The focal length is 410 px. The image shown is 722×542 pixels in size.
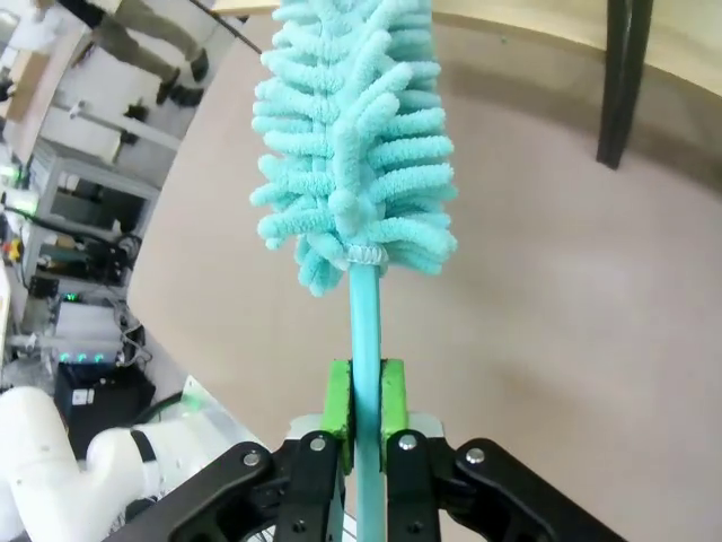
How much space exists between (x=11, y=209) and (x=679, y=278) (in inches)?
79.70

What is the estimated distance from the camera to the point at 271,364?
1.526 feet

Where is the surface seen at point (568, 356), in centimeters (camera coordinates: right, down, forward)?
(17.9, 6.6, 31.7)

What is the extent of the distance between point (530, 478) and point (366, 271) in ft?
0.267

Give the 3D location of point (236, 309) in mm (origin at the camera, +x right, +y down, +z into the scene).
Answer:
(-158, 39, 500)

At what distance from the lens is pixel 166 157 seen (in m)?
2.010

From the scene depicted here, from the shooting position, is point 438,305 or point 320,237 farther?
point 438,305

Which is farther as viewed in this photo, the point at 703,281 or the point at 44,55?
the point at 44,55

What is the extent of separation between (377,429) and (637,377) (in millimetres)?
275

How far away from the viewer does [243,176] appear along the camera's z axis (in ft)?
1.713

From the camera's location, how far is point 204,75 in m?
1.939

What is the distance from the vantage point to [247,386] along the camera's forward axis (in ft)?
1.569

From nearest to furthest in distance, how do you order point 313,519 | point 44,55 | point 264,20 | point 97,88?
point 313,519 → point 264,20 → point 44,55 → point 97,88

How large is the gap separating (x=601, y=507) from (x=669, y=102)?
38.2cm

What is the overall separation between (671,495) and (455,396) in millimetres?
235

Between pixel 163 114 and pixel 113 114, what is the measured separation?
662mm

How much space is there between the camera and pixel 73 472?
0.388 meters

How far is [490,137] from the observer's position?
0.370 m

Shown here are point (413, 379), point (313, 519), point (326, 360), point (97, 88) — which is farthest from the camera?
point (97, 88)

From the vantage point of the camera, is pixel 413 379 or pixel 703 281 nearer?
pixel 703 281

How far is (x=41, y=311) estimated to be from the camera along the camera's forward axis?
1607mm

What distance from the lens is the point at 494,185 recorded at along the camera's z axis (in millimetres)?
364

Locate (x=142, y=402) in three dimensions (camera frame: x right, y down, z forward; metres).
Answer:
(-1.115, 0.629, 1.816)
